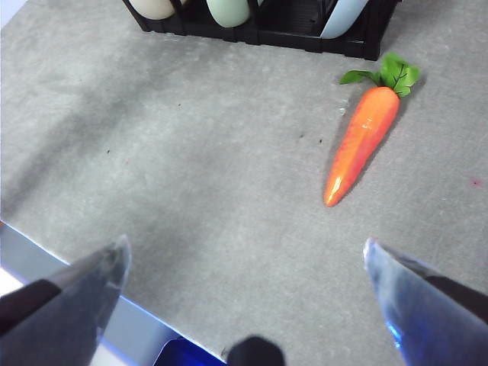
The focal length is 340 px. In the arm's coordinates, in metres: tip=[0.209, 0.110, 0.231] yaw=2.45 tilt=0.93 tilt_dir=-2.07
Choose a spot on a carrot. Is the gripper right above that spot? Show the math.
Carrot: at (362, 146)
Where the gripper would land: (306, 329)
Error right in the picture ≈ 0.073 m
Error up in the picture ≈ 0.169 m
Picture right, in the arm's axes = (cos(yaw), sin(yaw)) = (cos(2.45), sin(2.45)) = (-0.770, 0.638)
Picture up, in the arm's axes = (-sin(yaw), cos(yaw)) = (-0.638, -0.770)
Move = error right × picture right + error up × picture up = 0.073 × (-0.770, 0.638) + 0.169 × (-0.638, -0.770) = (-0.164, -0.084) m
Goal = tip + move = (0.209, 0.110) + (-0.164, -0.084) = (0.045, 0.026) m
Distance to move = √((-0.164)² + (-0.084)²) = 0.184 m
Lined up (within 0.02 m)? 0.184 ≥ 0.02, so no
